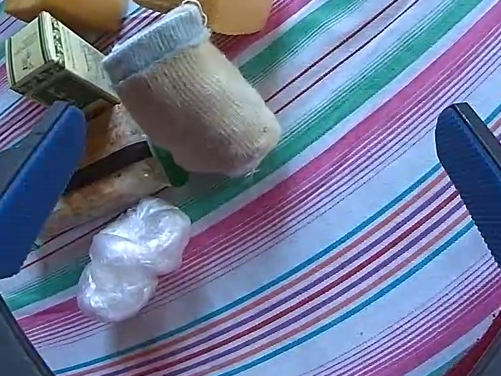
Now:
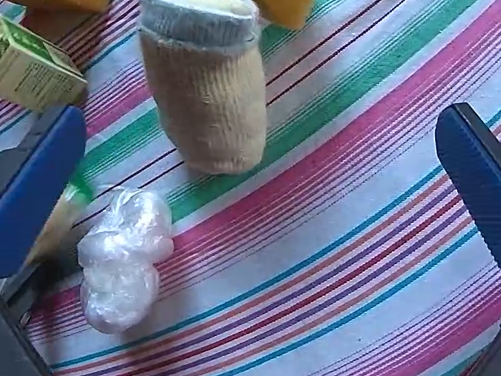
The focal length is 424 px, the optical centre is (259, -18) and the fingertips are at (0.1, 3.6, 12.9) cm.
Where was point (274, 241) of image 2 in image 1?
[279, 243]
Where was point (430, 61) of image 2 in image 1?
[421, 73]
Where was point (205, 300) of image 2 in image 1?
[213, 301]
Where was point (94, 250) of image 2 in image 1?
[107, 251]
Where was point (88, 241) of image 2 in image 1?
[97, 242]
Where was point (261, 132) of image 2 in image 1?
[266, 139]
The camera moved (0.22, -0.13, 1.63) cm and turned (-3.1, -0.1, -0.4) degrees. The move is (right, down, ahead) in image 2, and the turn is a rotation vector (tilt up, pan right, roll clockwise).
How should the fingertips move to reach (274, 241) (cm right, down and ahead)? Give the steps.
Same point in image 1: (279, 243)
Lens distortion: noticeable, but triangulation still works here
Without the rotation = (279, 243) rotated by (3.1, 0.1, 0.4) degrees = (277, 213)
Shift in y = 213 - 241 = -28 px
Pixels from centre = 213 - (-18) = 231 px
Depth = (focal length * move down - pixels from centre * move ahead) / shift = (424 * (-0.13) - 231 * 1.63) / (-28) = (-55.12 - 376.53) / (-28) = -431.65 / (-28) = 15.4 cm
Right of the camera: about 0.6 cm
Down from the camera: about 10.9 cm
Offset = (right, down, depth) - fingertips = (0.6, 10.9, 15.4) - (0.1, 3.6, 12.9) = (0.5, 7.3, 2.5) cm
Between the fingers? no
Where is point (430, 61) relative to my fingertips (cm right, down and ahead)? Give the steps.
Same point in image 1: (421, 73)
Lens distortion: too large to triangulate
Depth by eye: about 17.5 cm
Right of the camera: about 7.6 cm
Down from the camera: about 3.5 cm
Offset = (right, down, depth) - fingertips = (7.6, 3.5, 17.5) - (0.1, 3.6, 12.9) = (7.5, -0.1, 4.6) cm
Between the fingers? no
